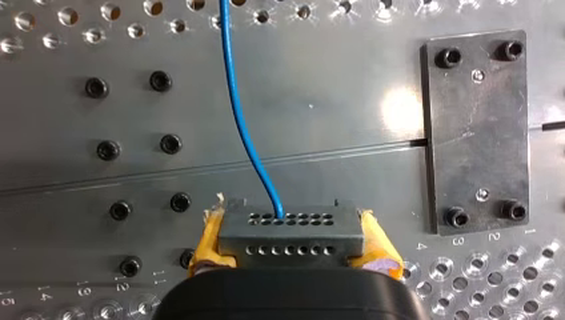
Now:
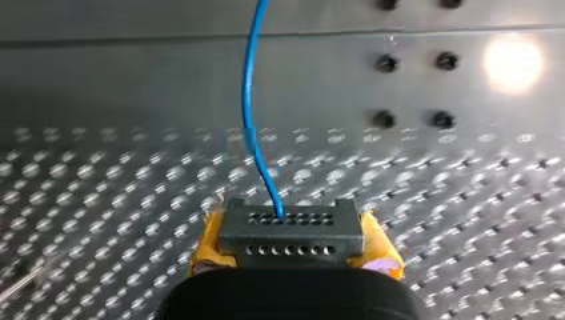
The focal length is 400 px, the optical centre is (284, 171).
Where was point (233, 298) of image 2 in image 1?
on the gripper
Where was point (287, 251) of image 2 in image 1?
moved
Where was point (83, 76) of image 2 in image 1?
out of view
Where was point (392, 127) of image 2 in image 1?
[139, 272]
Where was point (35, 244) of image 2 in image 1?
out of view
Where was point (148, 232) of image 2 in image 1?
out of view
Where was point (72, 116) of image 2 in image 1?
out of view
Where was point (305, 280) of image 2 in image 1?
on the gripper
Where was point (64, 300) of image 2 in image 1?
out of view
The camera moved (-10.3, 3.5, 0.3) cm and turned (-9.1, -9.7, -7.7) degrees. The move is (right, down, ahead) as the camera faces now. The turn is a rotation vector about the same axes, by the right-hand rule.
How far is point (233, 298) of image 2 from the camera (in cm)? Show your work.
Match in image 1: it moves with the camera, so can't triangulate
Depth ≈ 7.7 cm
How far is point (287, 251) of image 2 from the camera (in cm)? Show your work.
Match in image 1: it moved, so can't triangulate
Depth ≈ 11.3 cm
